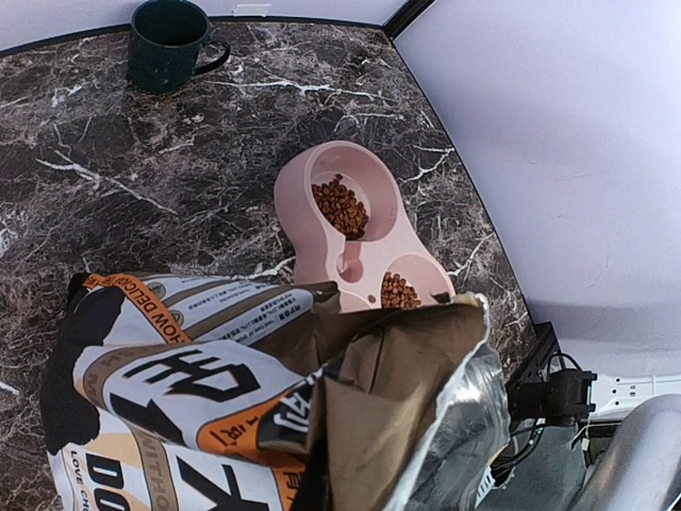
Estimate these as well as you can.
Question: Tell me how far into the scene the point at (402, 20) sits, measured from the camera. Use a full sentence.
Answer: The camera's distance to the point at (402, 20) comes out to 666 mm.

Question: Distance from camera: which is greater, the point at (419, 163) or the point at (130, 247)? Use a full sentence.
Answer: Of the point at (419, 163) and the point at (130, 247), the camera is farther from the point at (419, 163).

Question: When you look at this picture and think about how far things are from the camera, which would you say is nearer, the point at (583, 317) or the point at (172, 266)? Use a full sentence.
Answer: In this photo, of the point at (583, 317) and the point at (172, 266), the one closer to the camera is the point at (172, 266).

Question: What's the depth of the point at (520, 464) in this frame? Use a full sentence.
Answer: The depth at the point at (520, 464) is 521 mm.

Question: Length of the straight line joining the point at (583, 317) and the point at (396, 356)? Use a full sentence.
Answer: The vector from the point at (583, 317) to the point at (396, 356) has a length of 716 mm.

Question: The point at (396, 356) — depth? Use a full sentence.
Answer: The estimated depth of the point at (396, 356) from the camera is 93 mm.

